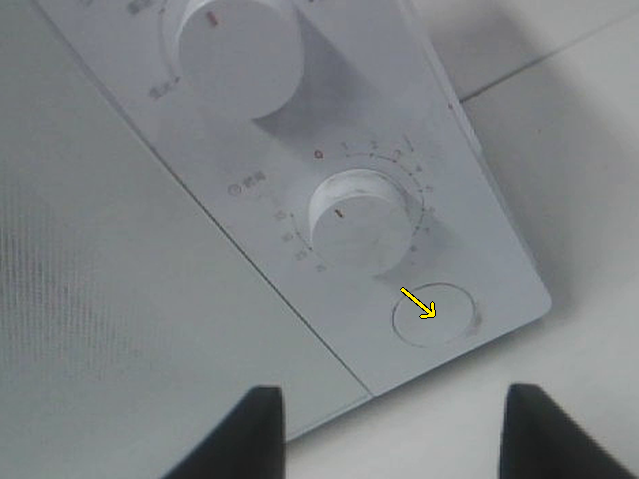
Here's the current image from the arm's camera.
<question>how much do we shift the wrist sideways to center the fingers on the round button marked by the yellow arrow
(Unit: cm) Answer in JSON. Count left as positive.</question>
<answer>{"left_cm": -2.2}</answer>
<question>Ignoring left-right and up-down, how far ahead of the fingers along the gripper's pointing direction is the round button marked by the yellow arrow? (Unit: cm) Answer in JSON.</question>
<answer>{"value_cm": 16.0}</answer>
